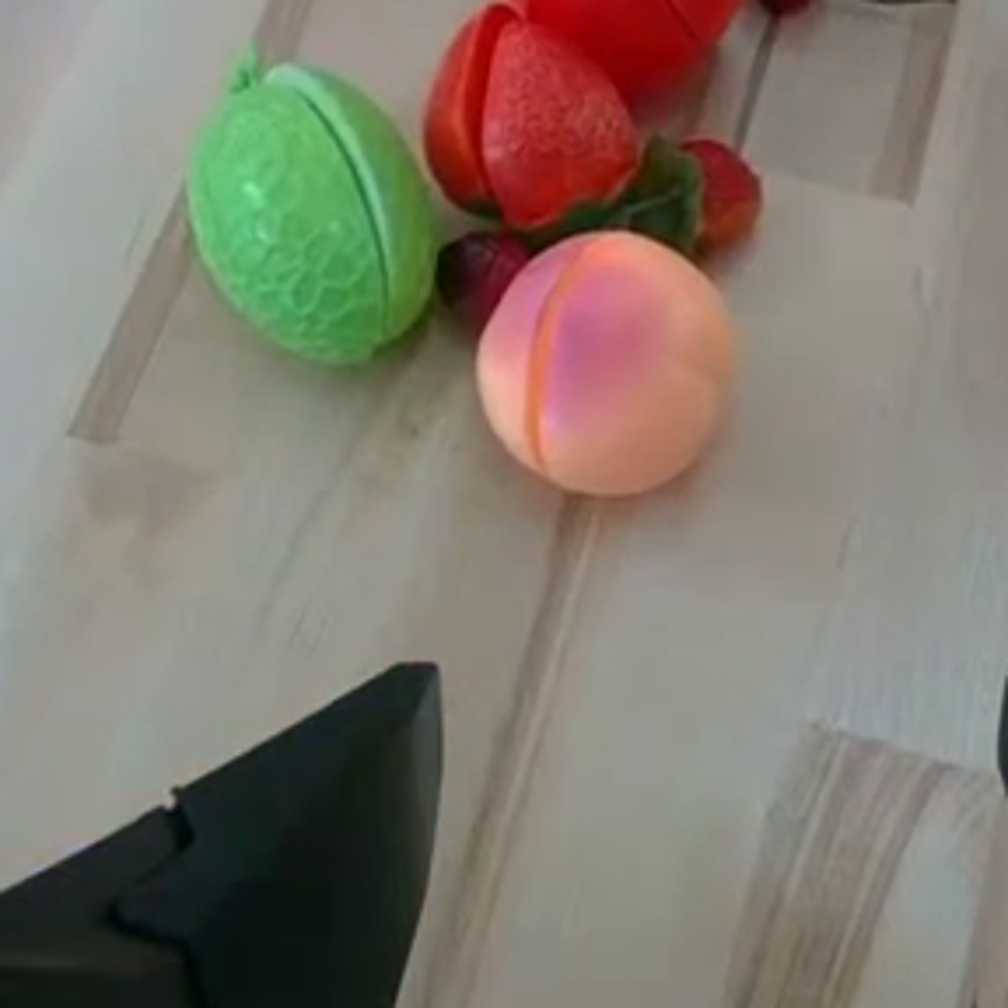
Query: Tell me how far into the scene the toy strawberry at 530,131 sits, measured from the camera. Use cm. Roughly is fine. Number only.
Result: 24
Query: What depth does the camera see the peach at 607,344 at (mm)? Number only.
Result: 220
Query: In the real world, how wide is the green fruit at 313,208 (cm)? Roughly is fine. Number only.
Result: 6
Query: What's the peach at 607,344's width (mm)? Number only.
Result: 49
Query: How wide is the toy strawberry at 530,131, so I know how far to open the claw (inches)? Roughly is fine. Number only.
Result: 2
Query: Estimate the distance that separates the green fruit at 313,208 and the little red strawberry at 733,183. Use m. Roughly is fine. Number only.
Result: 0.09
